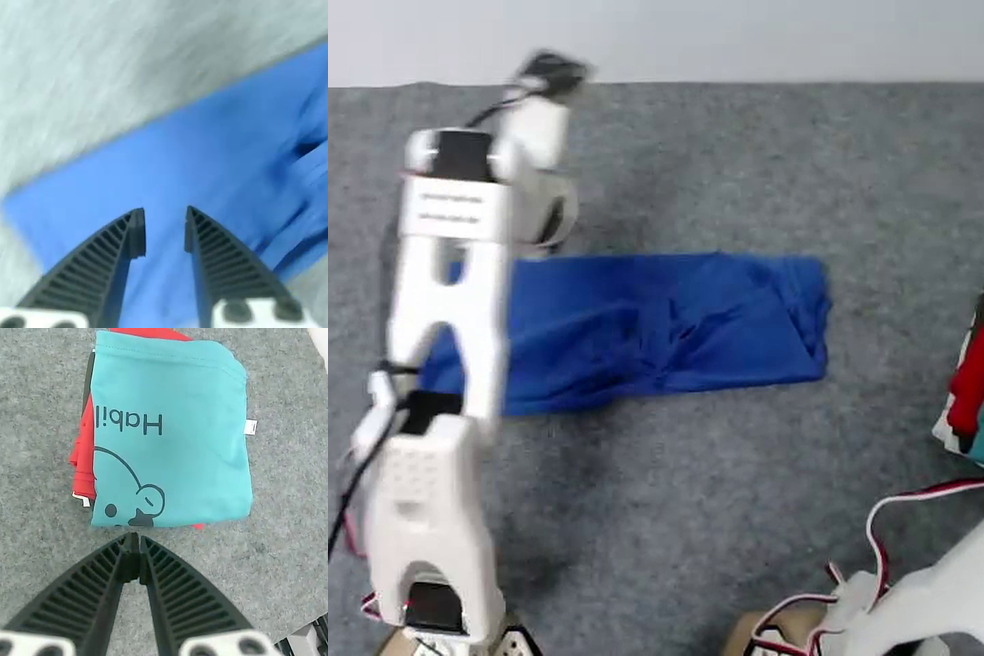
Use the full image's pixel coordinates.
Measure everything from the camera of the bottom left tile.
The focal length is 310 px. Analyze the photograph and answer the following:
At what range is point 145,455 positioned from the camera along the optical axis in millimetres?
269

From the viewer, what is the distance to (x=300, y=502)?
385 millimetres

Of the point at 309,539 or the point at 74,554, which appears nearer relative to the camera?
the point at 74,554

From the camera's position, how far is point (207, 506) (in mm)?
278

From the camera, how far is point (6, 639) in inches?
2.79

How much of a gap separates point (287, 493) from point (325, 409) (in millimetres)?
134

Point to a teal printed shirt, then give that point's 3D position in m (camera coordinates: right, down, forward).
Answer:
[170,431], at (0.006, -0.055, 0.275)

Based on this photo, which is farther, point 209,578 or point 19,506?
point 209,578

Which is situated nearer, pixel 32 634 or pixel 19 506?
pixel 32 634

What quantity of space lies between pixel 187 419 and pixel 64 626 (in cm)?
22.6

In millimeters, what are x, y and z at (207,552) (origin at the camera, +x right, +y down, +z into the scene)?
(48, 68, 342)

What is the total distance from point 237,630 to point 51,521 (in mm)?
256

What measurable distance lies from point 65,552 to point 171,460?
0.137 metres

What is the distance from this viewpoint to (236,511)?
0.949 feet

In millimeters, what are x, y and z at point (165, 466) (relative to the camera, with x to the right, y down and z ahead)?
(2, -23, 272)

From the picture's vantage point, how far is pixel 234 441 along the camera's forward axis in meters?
0.287

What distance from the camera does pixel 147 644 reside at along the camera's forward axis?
306 mm

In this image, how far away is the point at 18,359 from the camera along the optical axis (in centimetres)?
31.4
